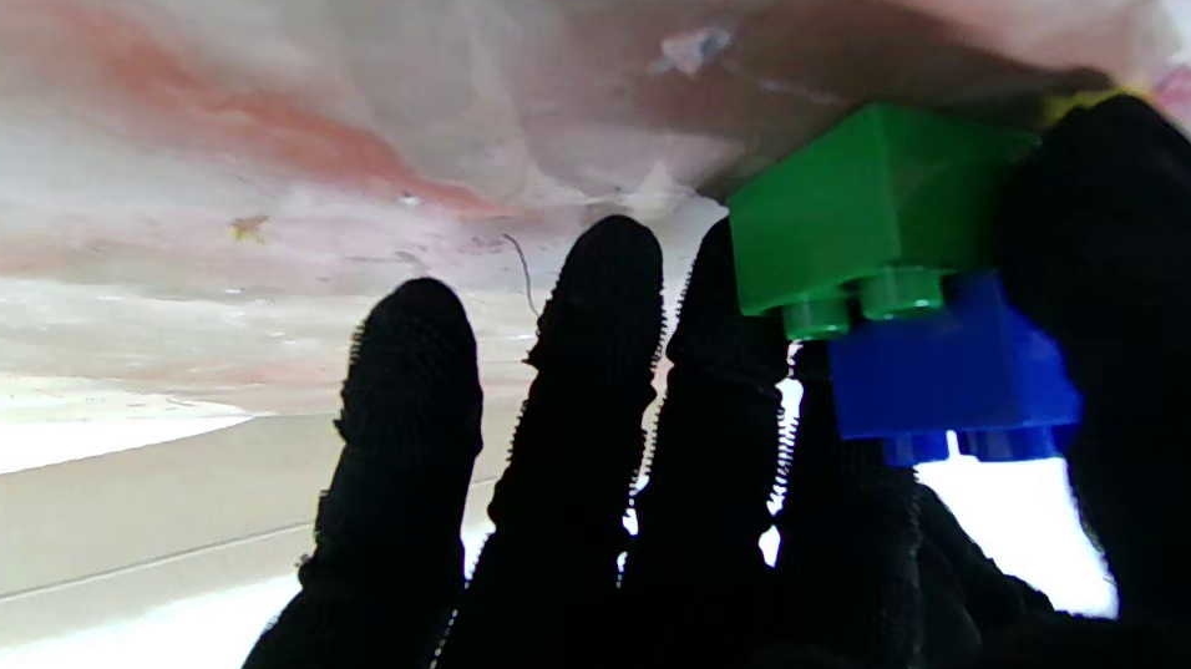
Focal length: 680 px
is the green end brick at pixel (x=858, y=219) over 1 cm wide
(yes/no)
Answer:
Yes
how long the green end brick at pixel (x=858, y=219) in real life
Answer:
3.5 cm
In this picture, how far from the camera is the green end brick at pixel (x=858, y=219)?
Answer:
8.0 cm
